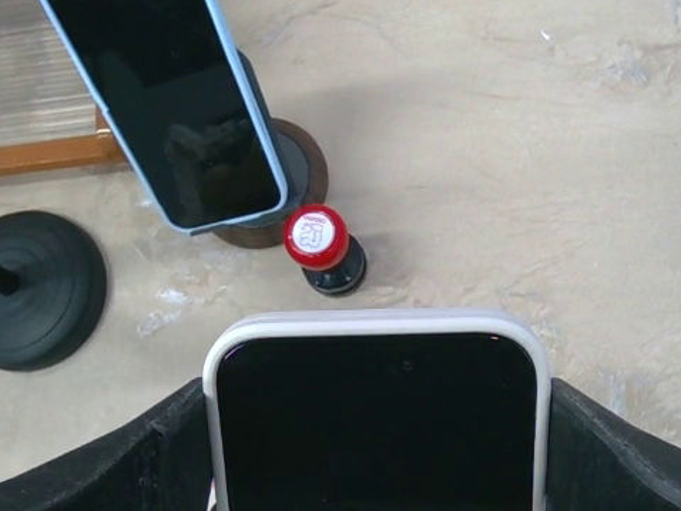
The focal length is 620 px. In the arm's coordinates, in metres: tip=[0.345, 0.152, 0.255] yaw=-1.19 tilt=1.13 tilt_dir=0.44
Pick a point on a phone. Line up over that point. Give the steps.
Phone: at (141, 29)
Spot straight below the gripper: (379, 390)
Offset right in the image ~ -0.126 m
Offset up in the image ~ 0.184 m
Image right, in the arm's axes = (cos(yaw), sin(yaw)) = (cos(-1.19), sin(-1.19)) = (0.372, -0.928)
Image up, in the arm's axes = (-sin(yaw), cos(yaw)) = (0.928, 0.372)
Move = offset right * image right + offset up * image up = -0.126 * (0.372, -0.928) + 0.184 * (0.928, 0.372) = (0.124, 0.185) m
New position = tip + move = (0.345, 0.152) + (0.124, 0.185) = (0.469, 0.337) m
Distance to move = sqrt(0.124**2 + 0.185**2) = 0.223 m
Lined up before the move (within 0.02 m)? 0.223 >= 0.02, so no
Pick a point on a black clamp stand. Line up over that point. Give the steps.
Black clamp stand: at (24, 288)
Spot straight below the gripper: (379, 390)
Offset right in the image ~ -0.267 m
Offset up in the image ~ 0.099 m
Image right, in the arm's axes = (cos(yaw), sin(yaw)) = (cos(-1.19), sin(-1.19)) = (0.372, -0.928)
Image up, in the arm's axes = (-sin(yaw), cos(yaw)) = (0.928, 0.372)
Move = offset right * image right + offset up * image up = -0.267 * (0.372, -0.928) + 0.099 * (0.928, 0.372) = (-0.007, 0.285) m
New position = tip + move = (0.345, 0.152) + (-0.007, 0.285) = (0.338, 0.437) m
Distance to move = sqrt((-0.007)**2 + 0.285**2) = 0.285 m
Lined up before the move (within 0.02 m)? 0.285 >= 0.02, so no
